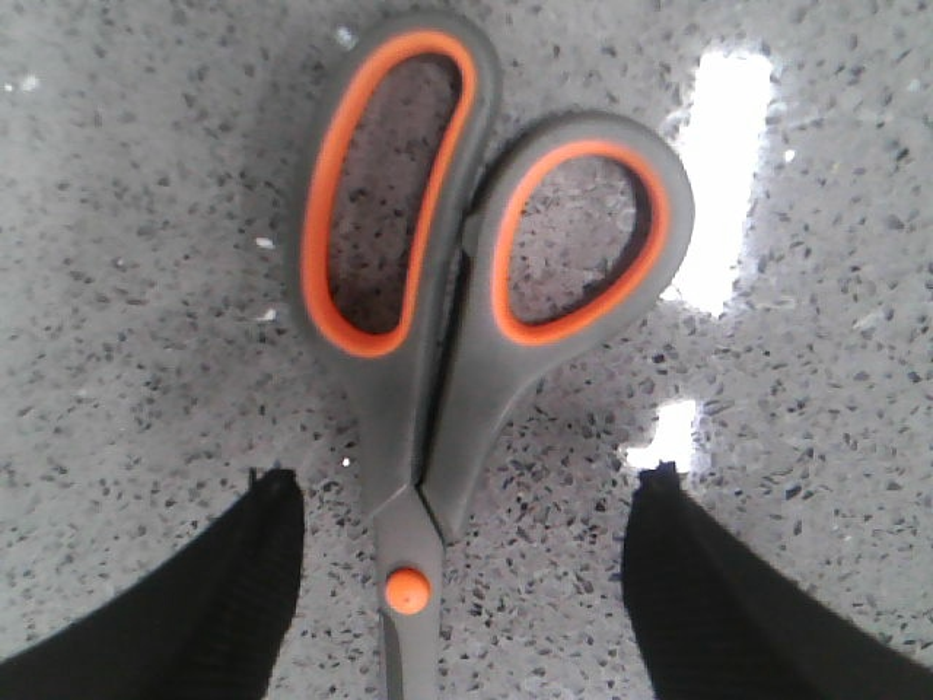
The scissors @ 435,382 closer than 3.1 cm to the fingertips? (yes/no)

no

